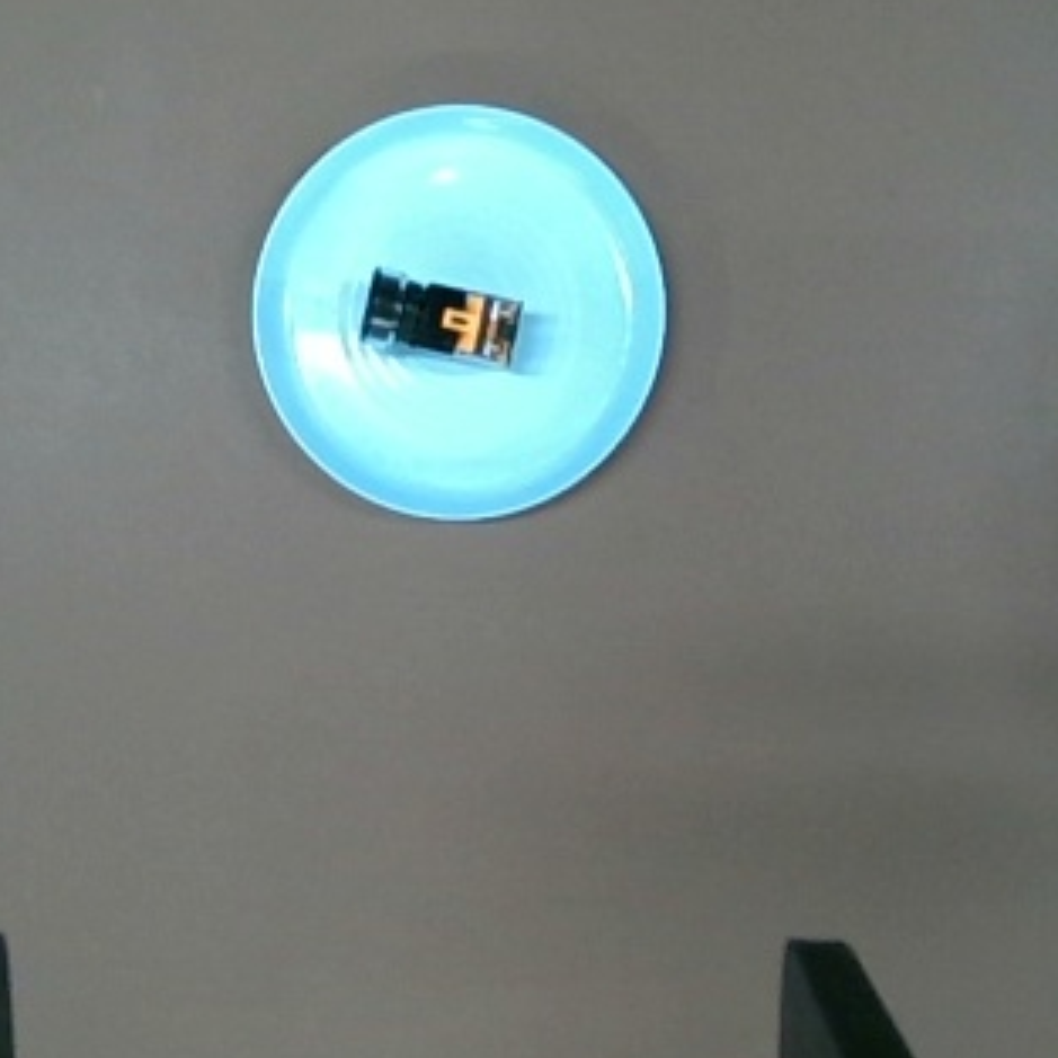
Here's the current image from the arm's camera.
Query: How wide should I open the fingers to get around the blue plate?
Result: About 18.5 centimeters.
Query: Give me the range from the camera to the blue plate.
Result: About 59.4 centimeters.
